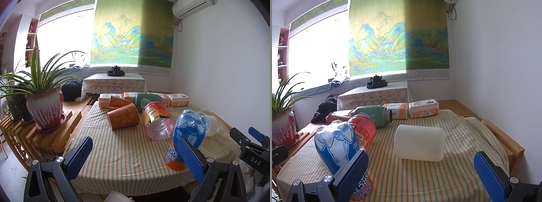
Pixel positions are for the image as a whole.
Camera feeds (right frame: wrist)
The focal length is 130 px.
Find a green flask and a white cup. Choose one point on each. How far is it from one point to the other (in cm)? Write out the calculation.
Green flask: at (376, 116), depth ≈ 39.7 cm
White cup: at (420, 143), depth ≈ 24.0 cm
Difference across the image ≈ 14.9 cm
Depth difference = 39.7 − 24.0 = 15.7 cm
Distance = √(difference across the image² + depth difference²) = √(14.9² + 15.7²) = 21.6 cm
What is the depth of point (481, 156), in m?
0.090
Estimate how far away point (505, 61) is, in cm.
73.8
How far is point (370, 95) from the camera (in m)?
1.111
